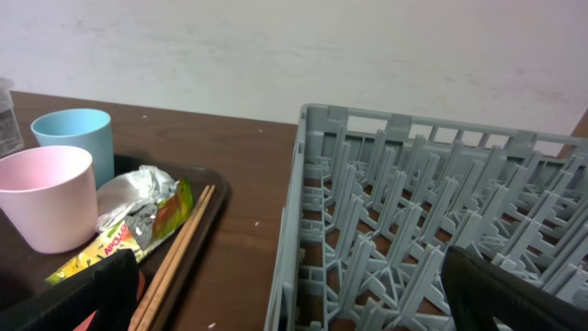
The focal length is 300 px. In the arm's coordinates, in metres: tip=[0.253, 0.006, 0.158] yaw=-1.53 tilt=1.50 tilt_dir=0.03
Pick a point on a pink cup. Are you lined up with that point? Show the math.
Pink cup: pixel (64, 210)
Spot straight below the gripper: below the picture
Gap right in the picture ≈ -0.186 m
Gap up in the picture ≈ 0.132 m
Picture right, in the arm's axes = (cos(yaw), sin(yaw)) = (cos(-1.53), sin(-1.53)) = (0.041, -0.999)
Picture up, in the arm's axes = (-sin(yaw), cos(yaw)) = (0.999, 0.041)
Move = gap right * picture right + gap up * picture up = -0.186 * (0.041, -0.999) + 0.132 * (0.999, 0.041) = (0.124, 0.191) m
Goal = tip + move = (0.253, 0.006) + (0.124, 0.191) = (0.377, 0.197) m
Distance to move = sqrt(0.124^2 + 0.191^2) = 0.228 m
Lined up (within 0.02 m)? 0.228 >= 0.02, so no
